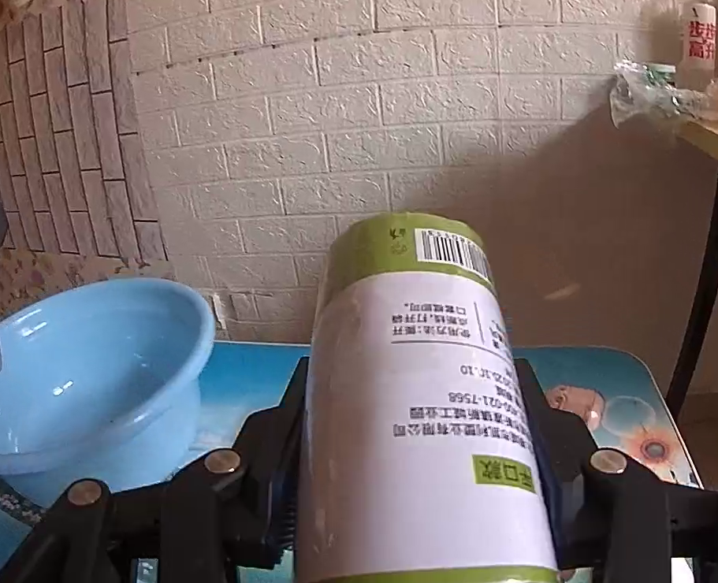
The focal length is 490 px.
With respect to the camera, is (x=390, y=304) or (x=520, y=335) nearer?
(x=390, y=304)

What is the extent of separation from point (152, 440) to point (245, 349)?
0.671ft

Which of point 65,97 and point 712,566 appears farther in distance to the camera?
point 65,97

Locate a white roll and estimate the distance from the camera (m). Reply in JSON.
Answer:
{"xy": [424, 412], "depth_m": 0.076}

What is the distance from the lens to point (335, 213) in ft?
2.821

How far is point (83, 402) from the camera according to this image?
1.339 feet

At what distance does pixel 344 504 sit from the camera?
0.224ft

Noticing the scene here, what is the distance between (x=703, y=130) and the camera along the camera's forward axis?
0.375 metres

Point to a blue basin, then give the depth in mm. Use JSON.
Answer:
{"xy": [81, 373], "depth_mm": 420}

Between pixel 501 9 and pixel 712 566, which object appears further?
pixel 501 9

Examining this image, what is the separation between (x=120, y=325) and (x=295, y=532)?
41.8 cm

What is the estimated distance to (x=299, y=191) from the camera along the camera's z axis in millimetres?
854

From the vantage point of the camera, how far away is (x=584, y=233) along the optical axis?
2.537ft

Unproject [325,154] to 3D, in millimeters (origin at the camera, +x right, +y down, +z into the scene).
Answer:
(-60, -234, 810)

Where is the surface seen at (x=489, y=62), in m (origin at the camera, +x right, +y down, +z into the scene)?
(0.200, -0.357, 0.673)

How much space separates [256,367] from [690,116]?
20.37 inches

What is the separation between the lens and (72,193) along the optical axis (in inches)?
38.62

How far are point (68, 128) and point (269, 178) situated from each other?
0.519 m

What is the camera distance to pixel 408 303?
95 millimetres

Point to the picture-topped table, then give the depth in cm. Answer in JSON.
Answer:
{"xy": [633, 412], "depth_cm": 33.3}
